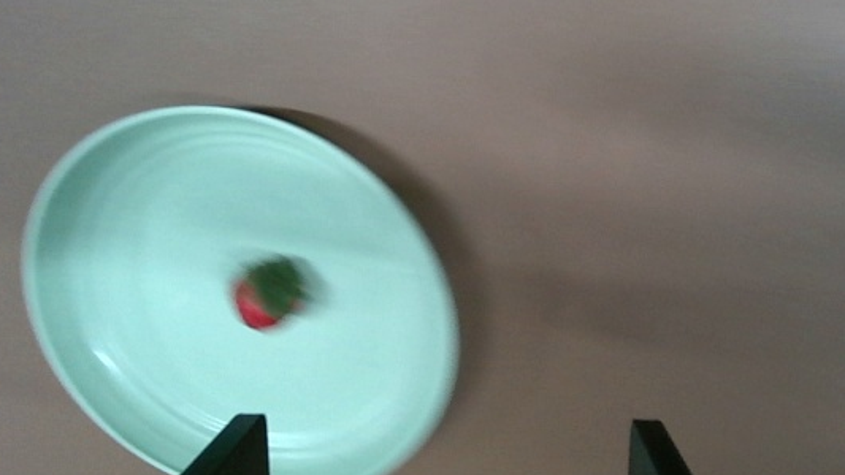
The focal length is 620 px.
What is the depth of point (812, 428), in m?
0.297
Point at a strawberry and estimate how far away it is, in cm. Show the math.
Location: (270, 293)
Opposite edges: (255, 265), (282, 319)
Apparent span = sqrt((282 - 255)**2 + (319 - 265)**2) = 60 px
Physical span ~ 2.7 cm
Distance = focal length * physical span / apparent span = 620 * 2.7 / 60 = 27.9 cm
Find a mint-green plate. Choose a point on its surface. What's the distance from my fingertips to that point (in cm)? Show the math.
Where the fingertips would meet: at (450, 454), depth ~ 16.4 cm
Mint-green plate: at (178, 195), depth ~ 28.0 cm
Ahead = object depth - fingertip depth = 28.0 - 16.4 = 11.6 cm
Right of the fingertips ~ -13.2 cm
Down from the fingertips ~ -7.4 cm
Straight-line distance = sqrt(ahead**2 + right**2 + down**2) = sqrt(11.6**2 + (-13.2)**2 + (-7.4)**2) = 19.1 cm
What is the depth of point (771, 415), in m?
0.296
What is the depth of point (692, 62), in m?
0.246
